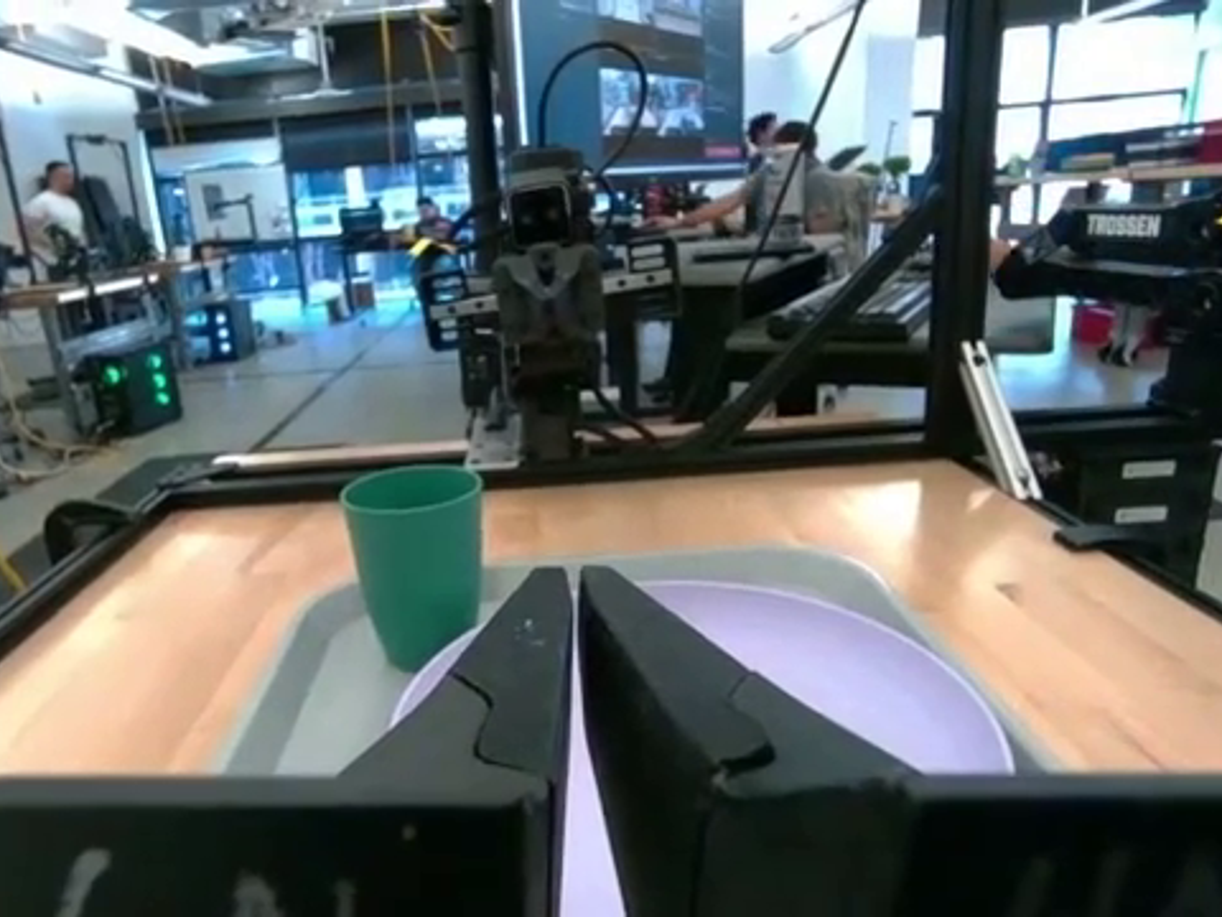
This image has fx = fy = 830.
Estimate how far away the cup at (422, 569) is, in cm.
46.9
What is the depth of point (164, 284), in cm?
564.8
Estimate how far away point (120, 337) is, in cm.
503.6
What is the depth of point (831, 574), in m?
0.52
